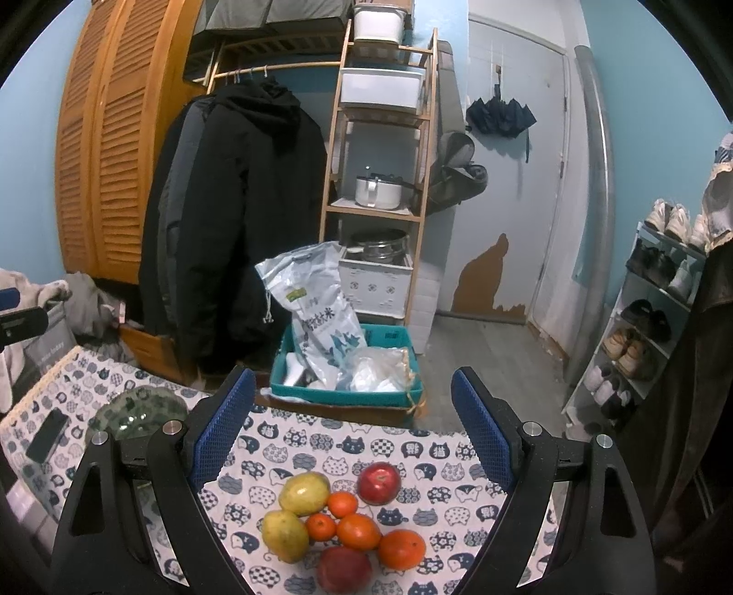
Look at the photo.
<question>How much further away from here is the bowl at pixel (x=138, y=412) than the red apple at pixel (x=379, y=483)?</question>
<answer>Approximately 8.0 cm.</answer>
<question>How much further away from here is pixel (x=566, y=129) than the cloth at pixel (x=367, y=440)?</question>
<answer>Approximately 69.9 cm.</answer>
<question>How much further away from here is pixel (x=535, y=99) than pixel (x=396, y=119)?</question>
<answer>Approximately 31.9 cm.</answer>
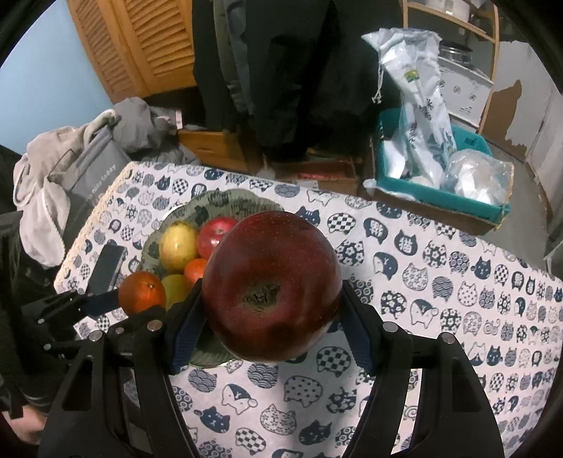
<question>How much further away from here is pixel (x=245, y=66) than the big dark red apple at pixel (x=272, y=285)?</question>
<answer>Approximately 29.6 cm.</answer>
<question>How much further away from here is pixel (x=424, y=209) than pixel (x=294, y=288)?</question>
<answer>Approximately 28.7 cm.</answer>
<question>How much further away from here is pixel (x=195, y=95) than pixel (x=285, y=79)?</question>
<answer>Approximately 42.1 cm.</answer>
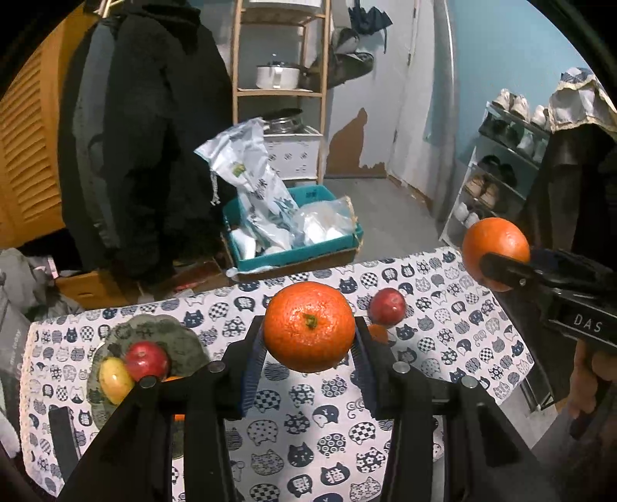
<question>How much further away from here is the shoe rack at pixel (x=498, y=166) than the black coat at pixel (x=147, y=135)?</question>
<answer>Approximately 46.7 cm.</answer>
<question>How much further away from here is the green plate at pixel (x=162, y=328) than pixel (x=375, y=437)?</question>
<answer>Approximately 9.6 cm.</answer>
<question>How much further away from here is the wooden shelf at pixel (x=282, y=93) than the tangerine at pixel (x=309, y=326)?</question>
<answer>Approximately 51.0 cm.</answer>
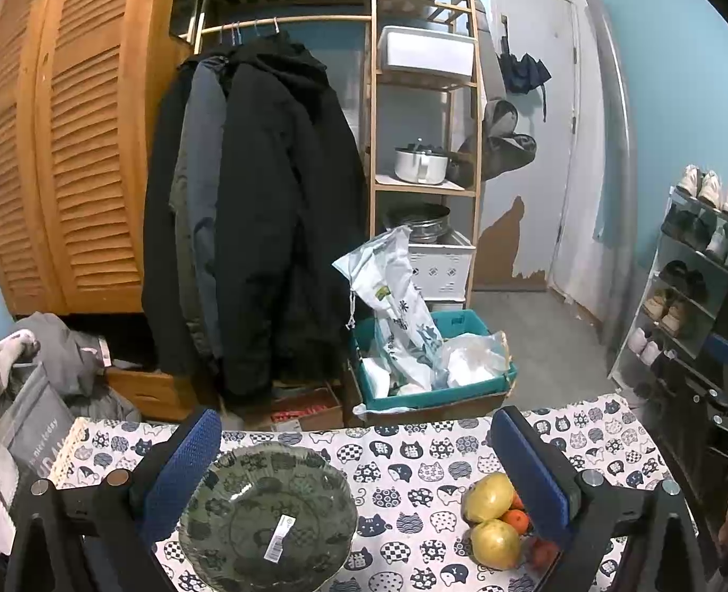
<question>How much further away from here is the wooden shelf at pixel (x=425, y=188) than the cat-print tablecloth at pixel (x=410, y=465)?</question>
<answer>Approximately 35.4 cm.</answer>
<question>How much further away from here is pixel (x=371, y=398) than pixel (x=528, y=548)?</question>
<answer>Approximately 30.7 cm.</answer>
